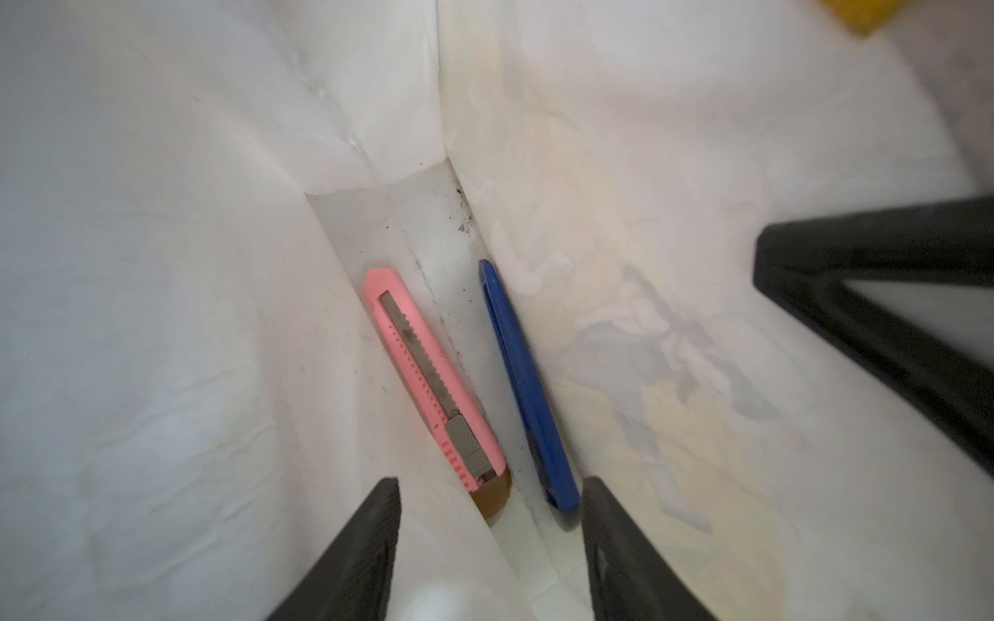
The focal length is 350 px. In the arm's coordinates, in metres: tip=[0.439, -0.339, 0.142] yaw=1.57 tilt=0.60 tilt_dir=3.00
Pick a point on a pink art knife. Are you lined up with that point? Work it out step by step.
Pink art knife: at (431, 375)
Spot straight below the gripper: (473, 416)
Error right in the image ≈ -0.026 m
Error up in the image ≈ 0.023 m
Image right, in the arm's axes = (cos(yaw), sin(yaw)) = (cos(1.57), sin(1.57)) = (0.001, 1.000)
Image up, in the arm's axes = (-sin(yaw), cos(yaw)) = (-1.000, 0.001)
Move = error right × image right + error up × image up = -0.026 × (0.001, 1.000) + 0.023 × (-1.000, 0.001) = (-0.023, -0.026) m
Target = tip + move = (0.439, -0.339) + (-0.023, -0.026) = (0.416, -0.365) m
Length of the move = √((-0.023)² + (-0.026)²) = 0.035 m
Lined up (within 0.02 m)? 0.035 ≥ 0.02, so no
